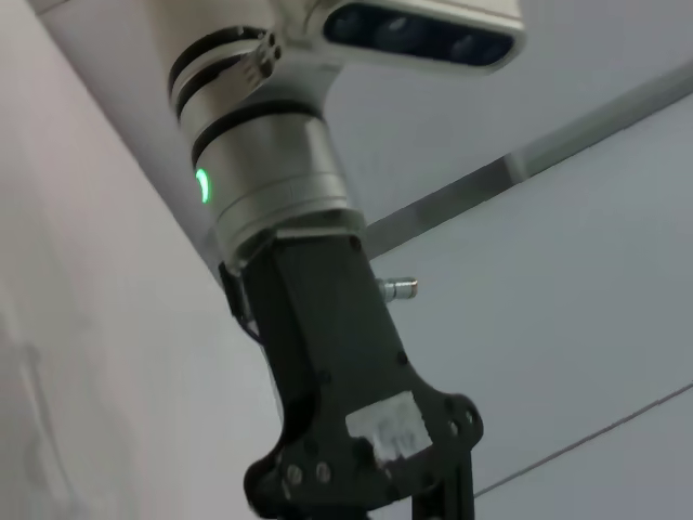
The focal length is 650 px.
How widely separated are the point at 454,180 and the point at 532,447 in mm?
442

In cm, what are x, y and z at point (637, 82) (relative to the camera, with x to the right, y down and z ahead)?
(40.0, -25.2, 93.4)

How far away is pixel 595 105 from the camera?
0.941 m

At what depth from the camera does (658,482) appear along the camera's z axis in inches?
21.80

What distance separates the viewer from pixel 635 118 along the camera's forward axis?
96.5cm

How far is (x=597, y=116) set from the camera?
0.950m

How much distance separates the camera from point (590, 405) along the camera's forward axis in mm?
635

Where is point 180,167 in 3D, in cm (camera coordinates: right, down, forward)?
(-21.4, -11.6, 81.3)

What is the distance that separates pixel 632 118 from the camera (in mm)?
964

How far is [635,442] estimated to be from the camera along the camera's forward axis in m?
0.590

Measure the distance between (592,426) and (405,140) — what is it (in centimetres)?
45.0

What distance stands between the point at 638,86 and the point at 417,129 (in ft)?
1.072

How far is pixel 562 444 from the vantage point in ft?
2.021

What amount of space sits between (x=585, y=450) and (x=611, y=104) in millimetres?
545

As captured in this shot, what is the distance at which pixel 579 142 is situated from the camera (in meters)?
0.968

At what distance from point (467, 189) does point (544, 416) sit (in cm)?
41.6

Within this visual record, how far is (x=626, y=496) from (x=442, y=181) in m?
0.516

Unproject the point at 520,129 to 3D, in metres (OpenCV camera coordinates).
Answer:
(0.236, -0.187, 0.934)
